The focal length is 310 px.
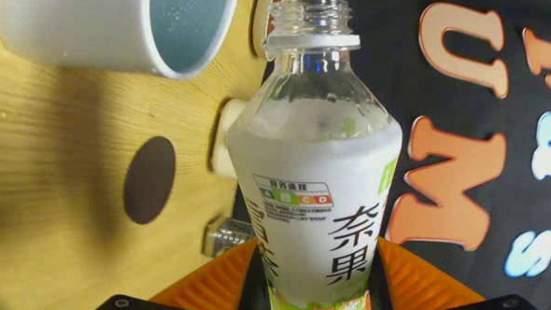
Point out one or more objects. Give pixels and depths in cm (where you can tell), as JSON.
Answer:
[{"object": "uncapped bottle", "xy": [316, 176], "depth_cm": 8.0}, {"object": "coaster", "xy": [149, 180]}]

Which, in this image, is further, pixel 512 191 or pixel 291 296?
pixel 512 191

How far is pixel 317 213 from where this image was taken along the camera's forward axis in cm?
8.8

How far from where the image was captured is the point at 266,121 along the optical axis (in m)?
0.085

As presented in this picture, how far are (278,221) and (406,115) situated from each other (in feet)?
2.169

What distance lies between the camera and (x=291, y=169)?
0.080 metres

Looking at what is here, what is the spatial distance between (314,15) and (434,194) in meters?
0.698

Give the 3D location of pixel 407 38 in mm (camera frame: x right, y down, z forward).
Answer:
(337, -339, 682)

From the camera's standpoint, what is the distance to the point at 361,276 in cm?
11.3

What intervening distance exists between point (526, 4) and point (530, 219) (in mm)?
834

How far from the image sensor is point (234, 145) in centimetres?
9.0

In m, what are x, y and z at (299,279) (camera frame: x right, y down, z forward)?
(0.007, 0.056, 0.109)

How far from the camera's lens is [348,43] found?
0.081 metres

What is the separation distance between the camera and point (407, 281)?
0.099 metres

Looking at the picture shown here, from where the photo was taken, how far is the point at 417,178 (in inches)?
25.74

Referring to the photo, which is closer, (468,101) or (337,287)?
(337,287)

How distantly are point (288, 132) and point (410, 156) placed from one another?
2.137 feet

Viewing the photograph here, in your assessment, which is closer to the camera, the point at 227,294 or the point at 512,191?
the point at 227,294
